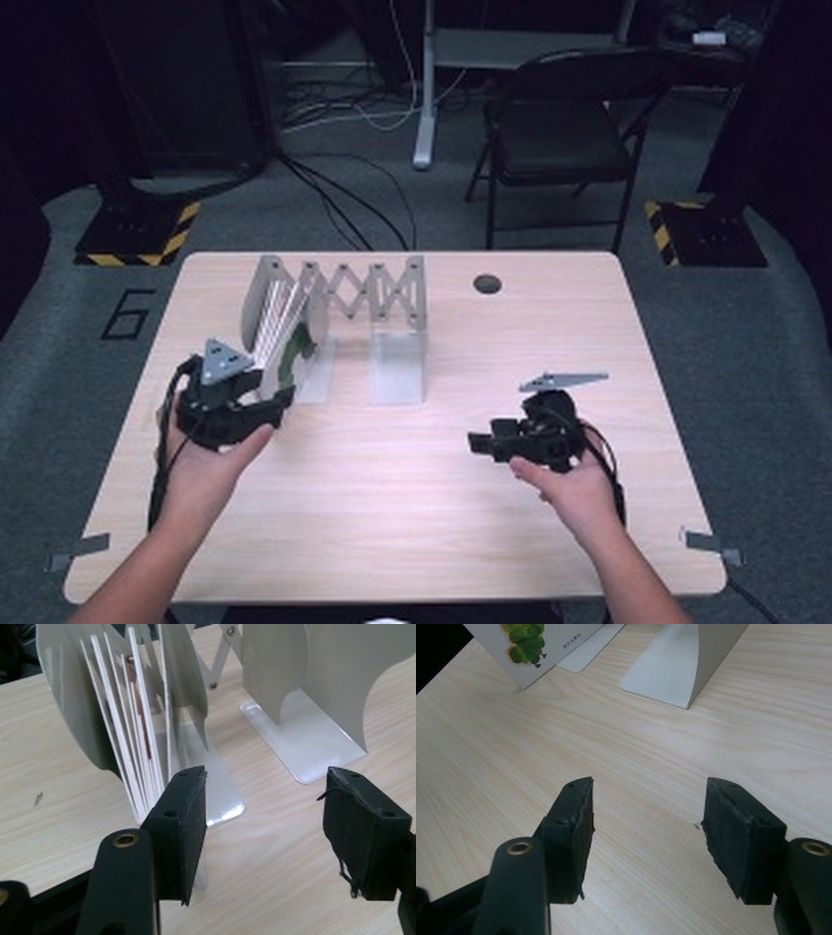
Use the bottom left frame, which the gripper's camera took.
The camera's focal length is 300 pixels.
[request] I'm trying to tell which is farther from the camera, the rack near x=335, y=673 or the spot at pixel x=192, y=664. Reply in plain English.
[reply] Between the rack near x=335, y=673 and the spot at pixel x=192, y=664, the more distant from the lens is the rack near x=335, y=673.
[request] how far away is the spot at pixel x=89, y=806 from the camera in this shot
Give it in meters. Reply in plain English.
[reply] Along the camera's viewing axis, the spot at pixel x=89, y=806 is 0.301 meters out.
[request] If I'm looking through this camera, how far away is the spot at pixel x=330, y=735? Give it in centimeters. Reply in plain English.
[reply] The camera sees the spot at pixel x=330, y=735 at a depth of 31.7 centimeters.
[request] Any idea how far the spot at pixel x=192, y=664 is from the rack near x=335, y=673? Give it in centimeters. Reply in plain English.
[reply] The direct distance between the spot at pixel x=192, y=664 and the rack near x=335, y=673 works out to 17.2 centimeters.
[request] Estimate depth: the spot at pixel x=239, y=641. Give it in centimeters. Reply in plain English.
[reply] The estimated depth of the spot at pixel x=239, y=641 from the camera is 30.0 centimeters.
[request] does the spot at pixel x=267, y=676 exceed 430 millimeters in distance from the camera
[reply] no
